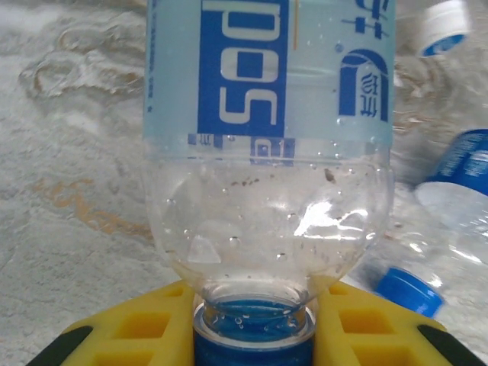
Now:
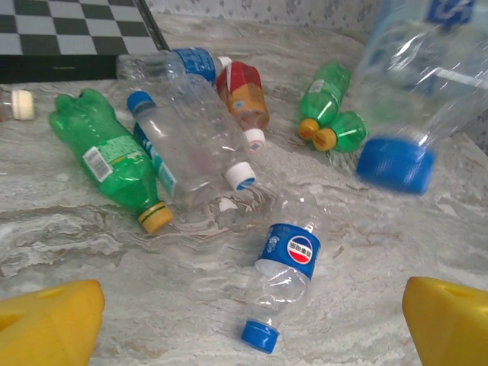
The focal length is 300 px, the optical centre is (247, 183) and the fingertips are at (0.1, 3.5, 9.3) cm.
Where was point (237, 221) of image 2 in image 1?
[398, 108]
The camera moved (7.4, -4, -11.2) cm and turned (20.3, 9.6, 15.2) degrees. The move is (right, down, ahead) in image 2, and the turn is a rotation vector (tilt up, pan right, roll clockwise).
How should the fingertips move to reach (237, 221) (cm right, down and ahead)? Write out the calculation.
In image 1: (398, 108)
Lens distortion: small
Without the rotation = (398, 108) rotated by (-20.3, -9.6, -15.2) degrees = (326, 189)
Disparity in x = 326 - 237 = 89 px
Pixels from centre = 326 - 247 = 79 px
Depth = (focal length × move right - pixels from centre × move ahead) / disparity = (300 × 7.4 - 79 × (-11.2)) / 89 = (2220 - (-884.8)) / 89 = 3104.8 / 89 = 34.9 cm
Right of the camera = (x - centre x) × depth / focal length = (237 - 247) × 34.9 / 300 = -1.2 cm
Down from the camera = (y - centre y) × depth / focal length = (221 - 183) × 34.9 / 300 = 4.4 cm
Offset = (right, down, depth) - fingertips = (-1.2, 4.4, 34.9) - (0.1, 3.5, 9.3) = (-1.3, 0.9, 25.6) cm
Would closing now pinch that exact spot? no
